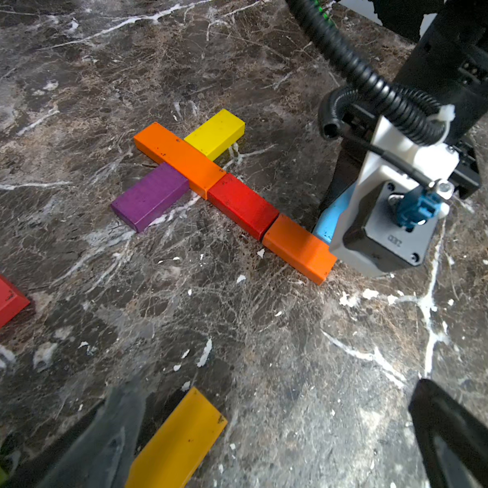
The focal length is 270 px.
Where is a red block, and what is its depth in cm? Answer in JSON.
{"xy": [243, 206], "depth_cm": 24.0}
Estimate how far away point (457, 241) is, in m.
0.279
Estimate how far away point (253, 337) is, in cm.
20.5
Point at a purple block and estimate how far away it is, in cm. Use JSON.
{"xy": [149, 196], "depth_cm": 23.0}
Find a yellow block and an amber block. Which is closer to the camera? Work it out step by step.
Yellow block: at (215, 133), depth ≈ 27.4 cm
Amber block: at (179, 438), depth ≈ 15.9 cm
Compare the depths: 15.9 < 27.4
Closer: amber block
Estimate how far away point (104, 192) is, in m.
0.240
